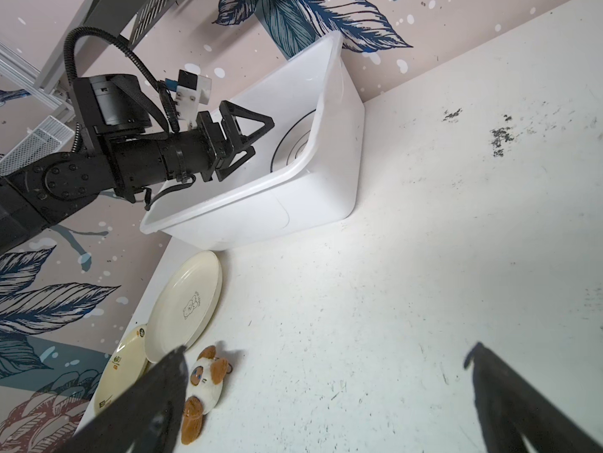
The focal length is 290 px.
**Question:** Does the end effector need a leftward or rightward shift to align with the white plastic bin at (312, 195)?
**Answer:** Left

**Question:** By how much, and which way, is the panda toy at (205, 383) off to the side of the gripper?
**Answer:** 16.6 cm left

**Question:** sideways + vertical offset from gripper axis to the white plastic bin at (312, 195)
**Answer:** 2.1 cm left, then 8.4 cm down

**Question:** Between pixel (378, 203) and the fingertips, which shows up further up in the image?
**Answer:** Pixel (378, 203)

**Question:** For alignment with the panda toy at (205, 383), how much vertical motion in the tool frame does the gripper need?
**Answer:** 29.1 cm down

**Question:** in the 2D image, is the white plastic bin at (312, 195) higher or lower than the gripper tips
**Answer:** Higher

